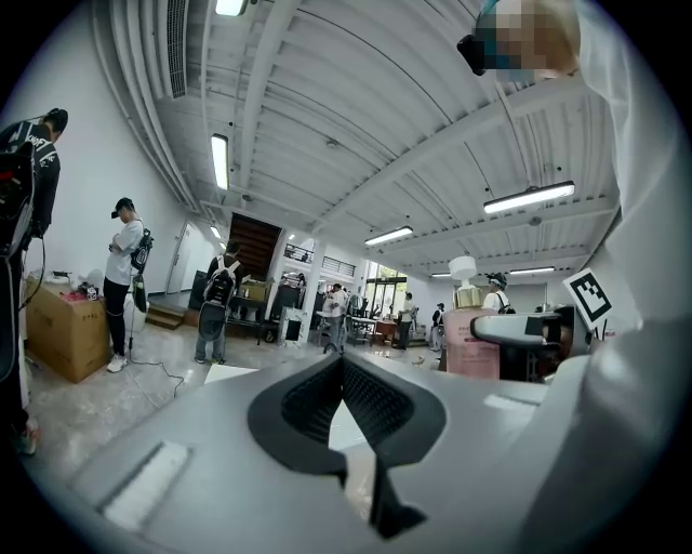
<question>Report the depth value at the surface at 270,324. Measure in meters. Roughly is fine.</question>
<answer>3.58 m</answer>
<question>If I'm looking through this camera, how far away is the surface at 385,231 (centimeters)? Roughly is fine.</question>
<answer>374 cm</answer>
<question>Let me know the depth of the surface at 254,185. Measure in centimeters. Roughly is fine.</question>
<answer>266 cm</answer>
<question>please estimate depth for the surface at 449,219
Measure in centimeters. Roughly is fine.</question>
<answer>267 cm</answer>
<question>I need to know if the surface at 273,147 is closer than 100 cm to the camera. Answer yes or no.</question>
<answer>No</answer>
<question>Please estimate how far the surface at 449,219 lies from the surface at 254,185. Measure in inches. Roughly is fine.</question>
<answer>147 in</answer>
